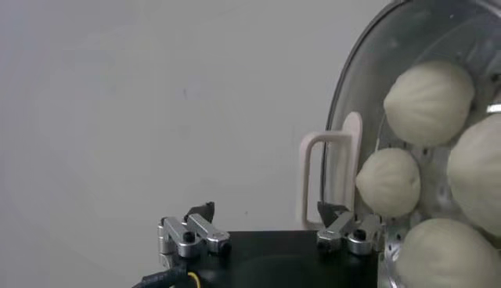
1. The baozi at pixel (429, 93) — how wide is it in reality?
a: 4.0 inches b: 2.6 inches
b: 2.6 inches
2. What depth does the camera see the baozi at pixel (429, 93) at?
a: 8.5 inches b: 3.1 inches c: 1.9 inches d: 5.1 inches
a: 8.5 inches
